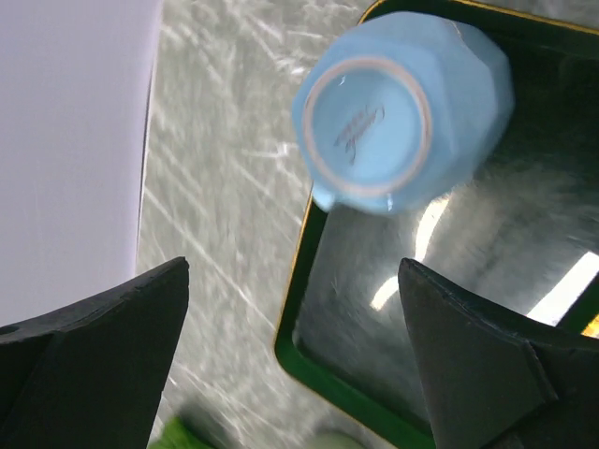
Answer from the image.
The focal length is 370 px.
Operator: Determine the axial distance between the fingertips and the dark tray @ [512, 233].
a. 0.056 m
b. 0.087 m
Robot: a
Operator: Must the end effector translate rightward to align with the dark tray?
a. No
b. Yes
Robot: b
